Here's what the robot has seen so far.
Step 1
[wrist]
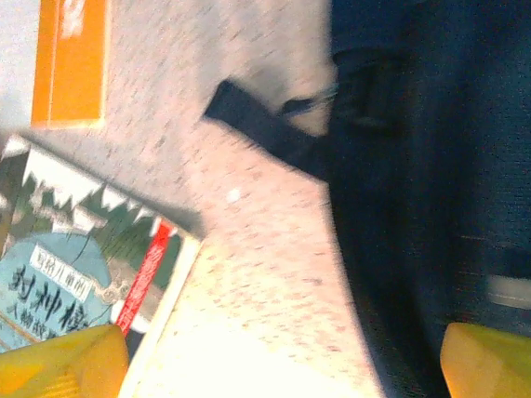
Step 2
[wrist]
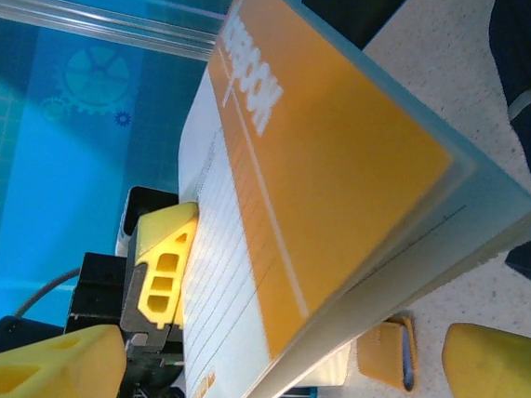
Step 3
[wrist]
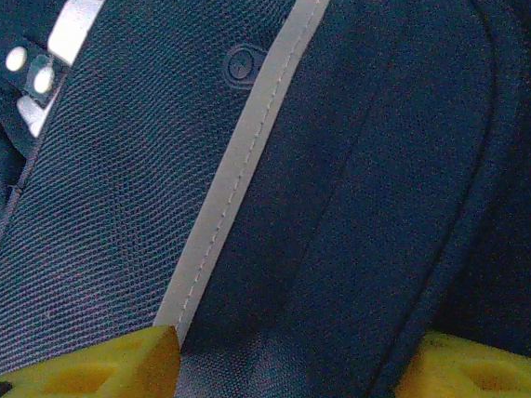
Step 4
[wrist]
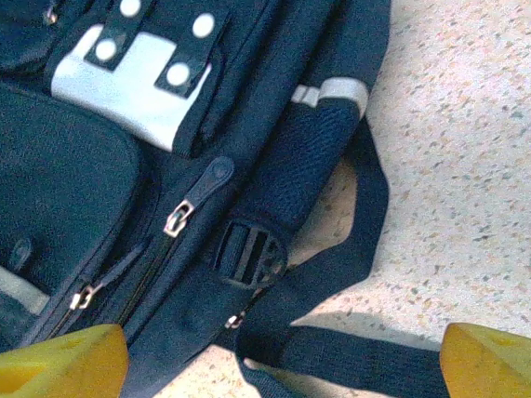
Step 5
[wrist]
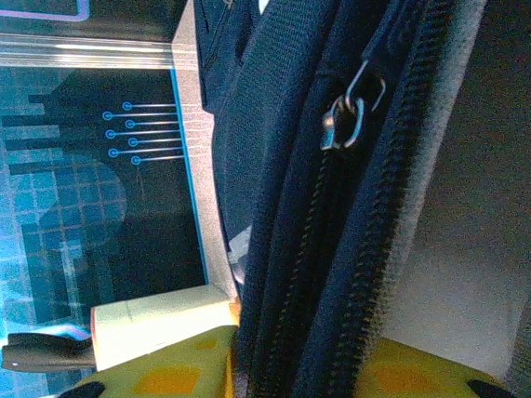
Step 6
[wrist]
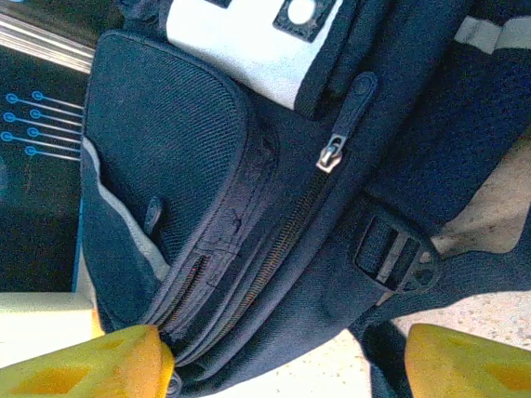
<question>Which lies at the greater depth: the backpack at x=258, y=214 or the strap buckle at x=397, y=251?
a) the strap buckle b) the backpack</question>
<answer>b)</answer>
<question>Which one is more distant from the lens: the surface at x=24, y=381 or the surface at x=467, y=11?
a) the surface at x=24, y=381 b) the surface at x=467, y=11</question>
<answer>b)</answer>
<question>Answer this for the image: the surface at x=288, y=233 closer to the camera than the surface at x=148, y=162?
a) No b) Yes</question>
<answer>b)</answer>
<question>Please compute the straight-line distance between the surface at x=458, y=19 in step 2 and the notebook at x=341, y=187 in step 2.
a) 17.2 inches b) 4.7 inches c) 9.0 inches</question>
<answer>a)</answer>
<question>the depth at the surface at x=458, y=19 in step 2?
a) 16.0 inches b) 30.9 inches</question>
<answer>a)</answer>
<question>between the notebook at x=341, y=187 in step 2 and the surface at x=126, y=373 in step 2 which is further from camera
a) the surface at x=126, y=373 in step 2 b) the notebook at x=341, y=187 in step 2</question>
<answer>a)</answer>
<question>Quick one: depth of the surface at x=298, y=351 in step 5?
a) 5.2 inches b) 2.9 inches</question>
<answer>b)</answer>
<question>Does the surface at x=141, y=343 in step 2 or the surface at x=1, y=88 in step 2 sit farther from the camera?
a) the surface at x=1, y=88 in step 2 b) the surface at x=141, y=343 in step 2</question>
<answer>a)</answer>
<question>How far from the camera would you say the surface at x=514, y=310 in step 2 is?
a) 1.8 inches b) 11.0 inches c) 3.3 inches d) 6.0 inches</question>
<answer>b)</answer>
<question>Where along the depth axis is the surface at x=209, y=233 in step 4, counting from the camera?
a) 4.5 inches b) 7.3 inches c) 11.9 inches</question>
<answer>b)</answer>
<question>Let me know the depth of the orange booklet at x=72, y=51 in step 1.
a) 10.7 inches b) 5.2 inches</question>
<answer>a)</answer>
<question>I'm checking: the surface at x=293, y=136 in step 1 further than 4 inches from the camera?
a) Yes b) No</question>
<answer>a)</answer>
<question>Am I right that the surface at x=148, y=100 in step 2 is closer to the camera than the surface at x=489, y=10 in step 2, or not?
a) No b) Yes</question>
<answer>a)</answer>
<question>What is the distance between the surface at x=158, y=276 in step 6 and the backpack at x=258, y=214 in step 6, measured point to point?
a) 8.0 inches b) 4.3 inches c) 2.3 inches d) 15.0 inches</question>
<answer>c)</answer>
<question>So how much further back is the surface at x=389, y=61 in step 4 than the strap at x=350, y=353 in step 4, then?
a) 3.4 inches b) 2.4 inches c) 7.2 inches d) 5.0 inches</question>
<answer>b)</answer>
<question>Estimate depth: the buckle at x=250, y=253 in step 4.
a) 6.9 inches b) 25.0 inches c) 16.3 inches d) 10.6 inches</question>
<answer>a)</answer>
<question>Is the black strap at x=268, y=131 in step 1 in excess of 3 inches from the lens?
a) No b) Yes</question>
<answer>b)</answer>
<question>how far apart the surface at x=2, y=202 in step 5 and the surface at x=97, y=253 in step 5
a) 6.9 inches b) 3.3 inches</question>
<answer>a)</answer>
